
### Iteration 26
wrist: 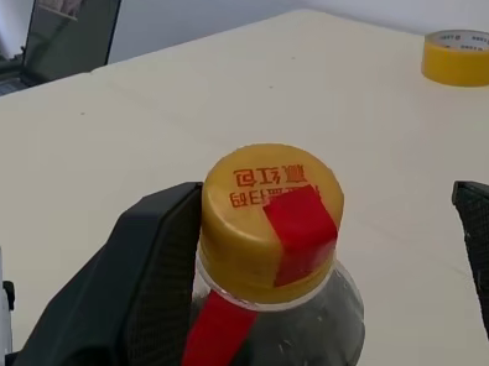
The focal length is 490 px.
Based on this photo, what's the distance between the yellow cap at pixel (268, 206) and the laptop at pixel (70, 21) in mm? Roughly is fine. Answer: 927 mm.
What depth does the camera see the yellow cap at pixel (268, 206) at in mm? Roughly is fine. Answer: 94 mm.
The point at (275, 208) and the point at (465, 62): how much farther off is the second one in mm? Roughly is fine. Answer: 440 mm.
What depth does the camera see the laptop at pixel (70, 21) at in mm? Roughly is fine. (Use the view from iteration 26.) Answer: 909 mm.
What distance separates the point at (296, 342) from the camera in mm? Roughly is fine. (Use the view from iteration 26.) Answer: 119 mm.

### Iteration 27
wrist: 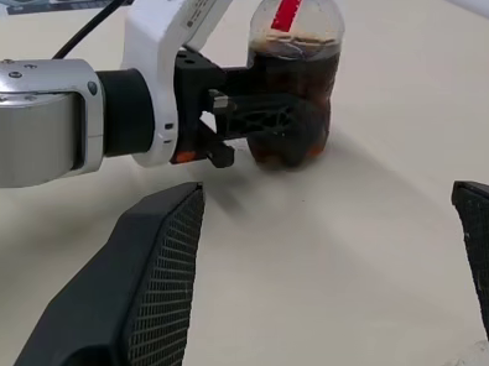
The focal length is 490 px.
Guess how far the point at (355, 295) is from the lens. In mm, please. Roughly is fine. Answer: 280 mm.
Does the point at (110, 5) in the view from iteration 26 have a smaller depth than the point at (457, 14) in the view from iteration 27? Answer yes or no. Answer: No.
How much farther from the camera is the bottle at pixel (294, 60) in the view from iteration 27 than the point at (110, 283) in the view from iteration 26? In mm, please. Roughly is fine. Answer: 239 mm.
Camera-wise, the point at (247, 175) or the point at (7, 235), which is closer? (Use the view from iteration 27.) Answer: The point at (7, 235).
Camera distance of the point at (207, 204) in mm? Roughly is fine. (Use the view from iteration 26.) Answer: 95 mm.
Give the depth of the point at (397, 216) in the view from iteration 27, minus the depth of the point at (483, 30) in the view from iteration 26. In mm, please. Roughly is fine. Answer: -306 mm.
